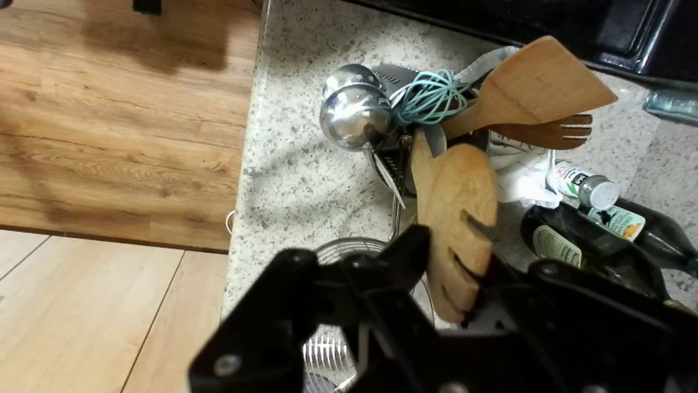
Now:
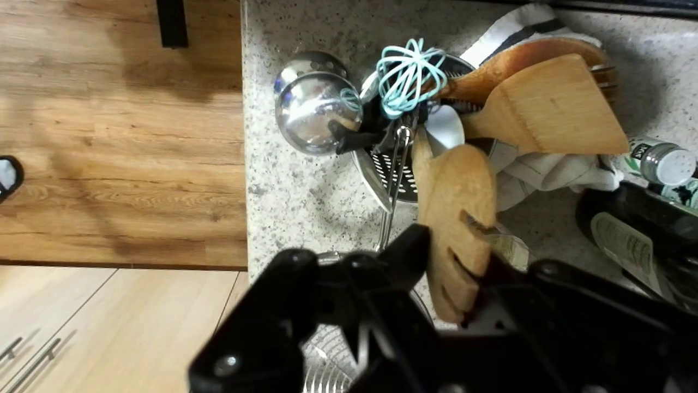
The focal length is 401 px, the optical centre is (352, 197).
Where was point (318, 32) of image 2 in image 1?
[332, 38]
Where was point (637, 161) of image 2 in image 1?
[576, 187]
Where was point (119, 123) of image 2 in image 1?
[71, 81]
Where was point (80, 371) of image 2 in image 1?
[10, 339]
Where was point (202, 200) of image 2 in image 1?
[153, 173]
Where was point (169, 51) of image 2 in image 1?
[139, 15]
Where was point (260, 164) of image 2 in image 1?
[260, 148]
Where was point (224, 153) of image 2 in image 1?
[183, 128]
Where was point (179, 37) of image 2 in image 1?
[154, 4]
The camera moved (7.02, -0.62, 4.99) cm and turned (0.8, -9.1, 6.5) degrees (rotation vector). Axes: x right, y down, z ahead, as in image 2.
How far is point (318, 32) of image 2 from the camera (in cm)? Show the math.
Match in image 1: (332, 38)
Lens distortion: small
With the camera's turn undone = (332, 38) rotated by (-0.8, 9.1, -6.5) degrees = (378, 44)
Parallax in x = 378 - 318 = 60 px
Pixels from centre = 378 - 352 = 26 px
Depth = (focal length · move right - pixels from centre · move ahead) / parallax = (401 · 7.02 - 26 · 4.99) / 60 = (2815.02 - 129.74) / 60 = 2685.28 / 60 = 44.8 cm
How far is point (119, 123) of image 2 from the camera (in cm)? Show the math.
Match in image 1: (71, 81)
Lens distortion: small
With the camera's turn undone = (71, 81) rotated by (-0.8, 9.1, -6.5) degrees = (148, 123)
Parallax in x = 148 - 119 = 29 px
Pixels from centre = 148 - 352 = -204 px
Depth = (focal length · move right - pixels from centre · move ahead) / parallax = (401 · 7.02 - (-204) · 4.99) / 29 = (2815.02 - (-1017.96)) / 29 = 3832.98 / 29 = 132.2 cm
